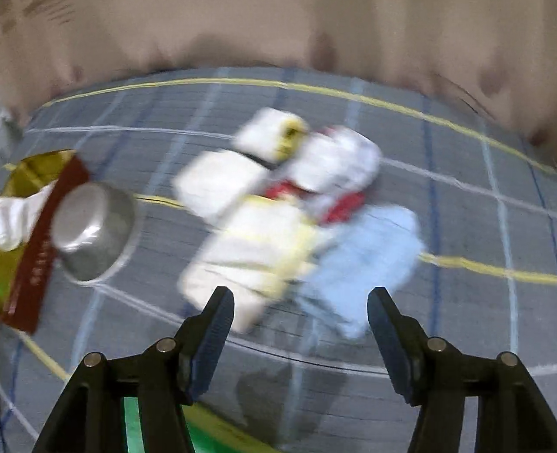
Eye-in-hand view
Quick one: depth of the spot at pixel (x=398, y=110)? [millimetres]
317

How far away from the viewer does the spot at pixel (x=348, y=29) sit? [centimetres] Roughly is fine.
28

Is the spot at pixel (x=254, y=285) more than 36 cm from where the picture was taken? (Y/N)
N

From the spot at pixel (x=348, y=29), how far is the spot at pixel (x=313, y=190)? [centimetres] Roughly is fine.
25

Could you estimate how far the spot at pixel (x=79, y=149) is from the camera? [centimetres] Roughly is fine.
33

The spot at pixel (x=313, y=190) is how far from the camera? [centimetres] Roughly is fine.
20

